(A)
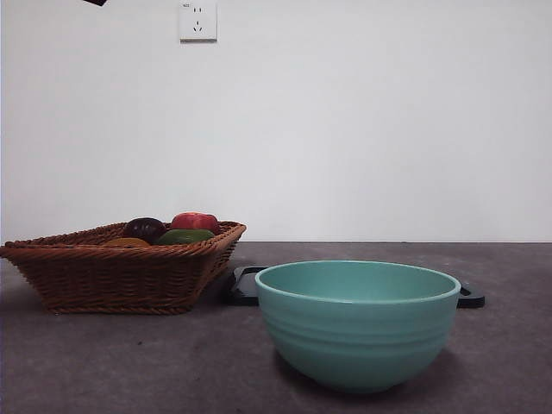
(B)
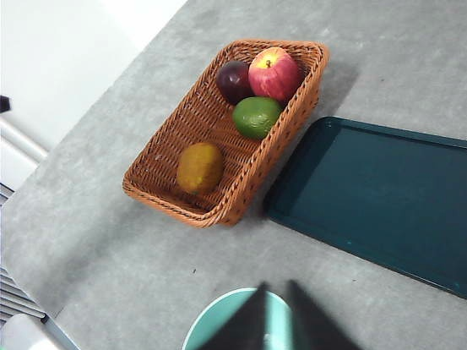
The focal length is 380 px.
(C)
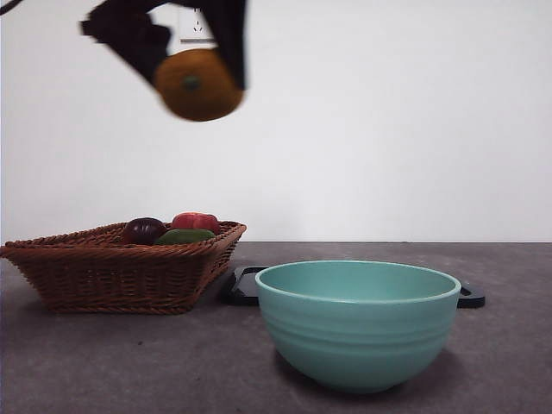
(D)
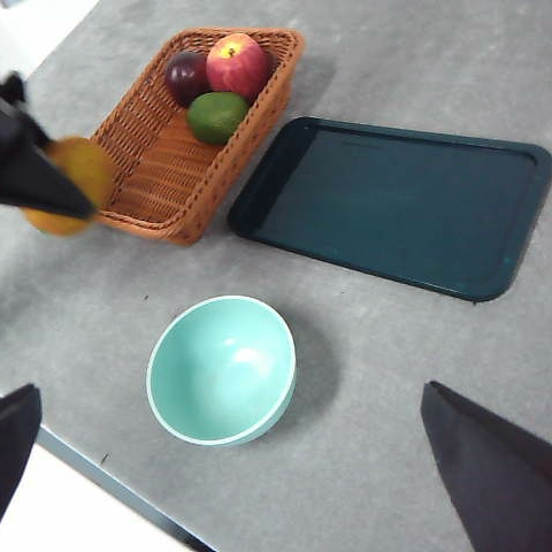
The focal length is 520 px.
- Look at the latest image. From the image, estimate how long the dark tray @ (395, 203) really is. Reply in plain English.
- It's about 0.268 m long.
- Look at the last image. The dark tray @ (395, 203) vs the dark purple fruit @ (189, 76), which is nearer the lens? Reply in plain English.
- That would be the dark tray.
